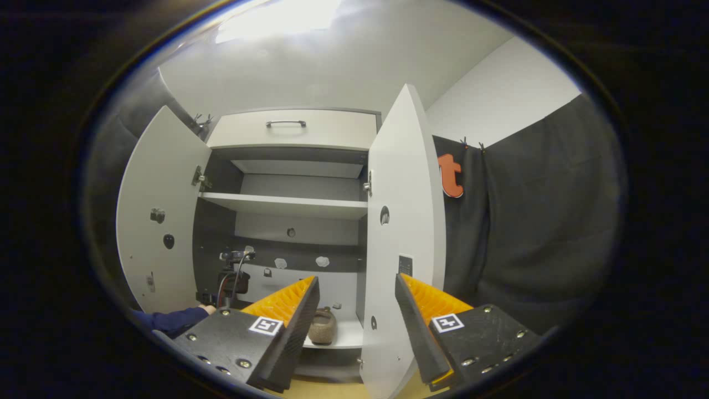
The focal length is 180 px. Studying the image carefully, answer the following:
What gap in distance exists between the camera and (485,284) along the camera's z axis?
0.701 meters

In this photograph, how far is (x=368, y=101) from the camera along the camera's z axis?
5.930 ft

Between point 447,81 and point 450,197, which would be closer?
point 450,197

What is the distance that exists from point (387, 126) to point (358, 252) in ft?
1.590

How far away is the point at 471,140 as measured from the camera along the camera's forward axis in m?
1.176

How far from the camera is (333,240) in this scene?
65.1cm

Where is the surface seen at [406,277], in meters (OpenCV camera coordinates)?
(0.043, 0.071, 0.135)

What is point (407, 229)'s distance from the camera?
0.634ft

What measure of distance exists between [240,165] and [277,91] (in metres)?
1.570

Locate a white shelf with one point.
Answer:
(287, 206)

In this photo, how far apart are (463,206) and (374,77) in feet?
5.566

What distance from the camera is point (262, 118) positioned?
421mm

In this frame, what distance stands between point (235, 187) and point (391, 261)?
650mm

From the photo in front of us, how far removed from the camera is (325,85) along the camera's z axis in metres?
1.492

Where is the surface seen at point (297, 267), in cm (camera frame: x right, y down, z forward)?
(-21.8, 27.3, 60.2)

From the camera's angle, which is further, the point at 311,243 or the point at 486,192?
the point at 486,192

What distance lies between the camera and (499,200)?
78.1 cm

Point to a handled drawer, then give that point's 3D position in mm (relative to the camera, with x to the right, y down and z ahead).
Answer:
(294, 130), at (-166, -226, 424)
